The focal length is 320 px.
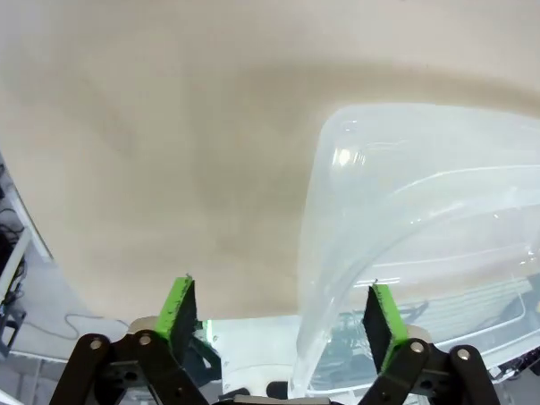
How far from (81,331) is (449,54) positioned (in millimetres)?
2591

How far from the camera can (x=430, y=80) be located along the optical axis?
15.4cm

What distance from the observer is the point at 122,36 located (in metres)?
0.126

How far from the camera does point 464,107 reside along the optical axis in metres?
0.166

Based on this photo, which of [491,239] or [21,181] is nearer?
[21,181]

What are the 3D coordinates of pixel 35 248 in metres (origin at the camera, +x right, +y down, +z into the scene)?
(-1.272, 0.240, 1.421)

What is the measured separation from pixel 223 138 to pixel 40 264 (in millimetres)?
1902

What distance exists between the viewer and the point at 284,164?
0.182 m

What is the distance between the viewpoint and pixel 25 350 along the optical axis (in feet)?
7.411

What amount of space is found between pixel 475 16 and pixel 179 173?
0.190 meters

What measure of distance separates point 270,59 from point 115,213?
0.440 ft

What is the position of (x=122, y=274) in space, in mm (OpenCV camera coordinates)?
(-116, 57, 233)

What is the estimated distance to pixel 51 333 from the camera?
6.577 ft

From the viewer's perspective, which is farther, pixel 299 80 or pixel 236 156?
pixel 236 156

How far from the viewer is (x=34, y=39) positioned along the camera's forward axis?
0.116 m

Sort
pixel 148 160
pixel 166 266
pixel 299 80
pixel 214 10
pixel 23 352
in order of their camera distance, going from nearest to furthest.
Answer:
pixel 214 10, pixel 299 80, pixel 148 160, pixel 166 266, pixel 23 352

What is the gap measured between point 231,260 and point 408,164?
138mm

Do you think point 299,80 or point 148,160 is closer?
point 299,80

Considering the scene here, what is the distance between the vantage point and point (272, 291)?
26.0cm

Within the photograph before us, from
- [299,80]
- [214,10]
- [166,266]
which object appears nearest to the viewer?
[214,10]

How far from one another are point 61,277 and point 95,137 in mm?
1891

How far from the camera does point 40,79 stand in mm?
130

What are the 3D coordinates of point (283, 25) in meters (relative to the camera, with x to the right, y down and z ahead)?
(0.007, -0.081, 0.133)
